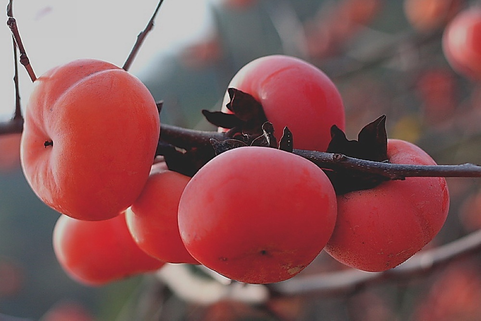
Input: Is the width of the ripe persimmon fruit at [88, 138] above 5 centimeters? Yes or no?
Output: Yes
Input: How far should the jaws open to grab the withered leaf on fruit at [361, 151], in cm?
Output: About 2.9 centimeters
Input: depth from camera for the withered leaf on fruit at [361, 151]
Measure in cm.
Output: About 32.2 centimeters
